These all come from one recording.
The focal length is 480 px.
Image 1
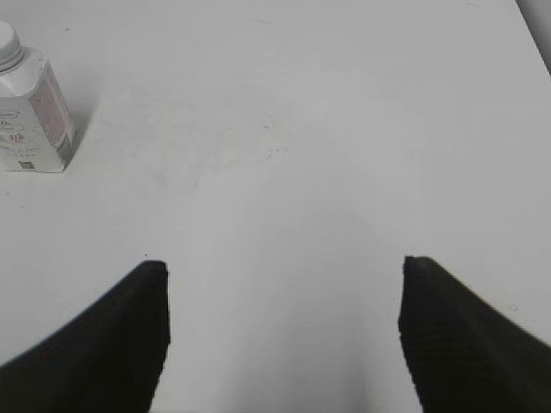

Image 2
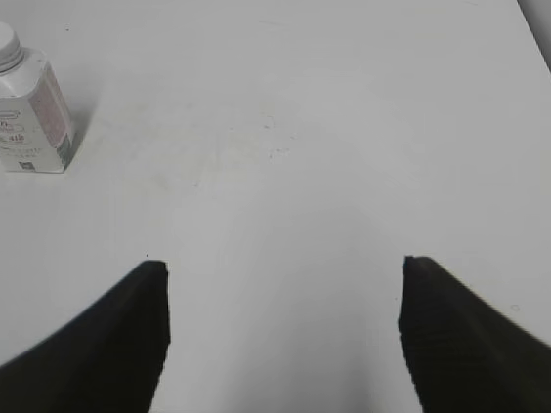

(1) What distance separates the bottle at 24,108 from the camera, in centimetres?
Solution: The bottle at 24,108 has a depth from the camera of 37.2 cm.
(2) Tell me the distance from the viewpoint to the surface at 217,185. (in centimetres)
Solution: Looking through the camera, the surface at 217,185 is about 43.1 cm away.
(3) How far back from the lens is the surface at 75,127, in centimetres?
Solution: The picture puts the surface at 75,127 at a depth of 46.8 cm.
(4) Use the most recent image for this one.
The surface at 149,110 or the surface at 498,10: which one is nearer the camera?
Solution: The surface at 149,110 and the surface at 498,10 differ in depth, and the closer of them is the surface at 149,110.
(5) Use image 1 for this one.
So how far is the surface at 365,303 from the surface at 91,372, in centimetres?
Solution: The distance separating the surface at 365,303 and the surface at 91,372 is roughly 31.4 cm.
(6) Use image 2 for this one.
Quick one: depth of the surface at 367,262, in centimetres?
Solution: The distance from the camera to the surface at 367,262 is 39.0 cm.
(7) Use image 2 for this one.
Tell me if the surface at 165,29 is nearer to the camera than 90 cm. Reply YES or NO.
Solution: YES
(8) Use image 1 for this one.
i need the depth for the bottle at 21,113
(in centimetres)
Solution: Looking through the camera, the bottle at 21,113 is about 37.6 cm away.
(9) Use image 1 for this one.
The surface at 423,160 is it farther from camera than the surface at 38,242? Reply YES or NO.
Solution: YES
